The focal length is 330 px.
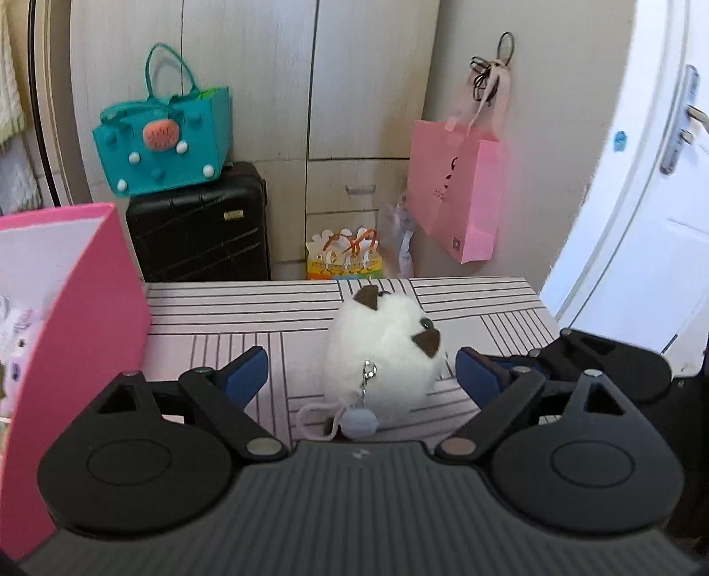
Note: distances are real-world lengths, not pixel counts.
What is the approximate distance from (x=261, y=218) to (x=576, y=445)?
81.2 cm

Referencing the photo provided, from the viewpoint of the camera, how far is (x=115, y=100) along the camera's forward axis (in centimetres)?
62.1

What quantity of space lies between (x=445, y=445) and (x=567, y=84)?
0.59m

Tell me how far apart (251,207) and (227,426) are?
2.458 feet

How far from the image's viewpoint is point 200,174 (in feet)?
2.23

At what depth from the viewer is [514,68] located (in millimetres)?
529

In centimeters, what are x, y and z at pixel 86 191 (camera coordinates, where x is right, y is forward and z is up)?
(-90.7, 80.1, 27.5)

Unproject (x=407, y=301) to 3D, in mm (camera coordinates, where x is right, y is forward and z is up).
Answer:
(29, 193, -16)

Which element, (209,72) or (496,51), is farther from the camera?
(209,72)

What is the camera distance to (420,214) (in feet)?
2.71

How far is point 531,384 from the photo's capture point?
8.7cm

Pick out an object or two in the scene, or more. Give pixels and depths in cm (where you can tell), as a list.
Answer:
- pink paper bag [456, 195]: 65.9 cm
- open pink box [79, 310]: 12.8 cm
- black suitcase [199, 226]: 71.7 cm
- round white plush cat [381, 354]: 17.2 cm
- teal felt bag [164, 142]: 57.6 cm
- white door [647, 200]

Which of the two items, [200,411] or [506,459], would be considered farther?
[200,411]

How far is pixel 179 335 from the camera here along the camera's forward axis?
23.8 cm

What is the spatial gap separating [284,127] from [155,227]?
443mm

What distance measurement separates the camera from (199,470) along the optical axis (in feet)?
0.15

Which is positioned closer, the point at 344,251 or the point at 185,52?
the point at 185,52

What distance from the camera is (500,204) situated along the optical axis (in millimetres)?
623
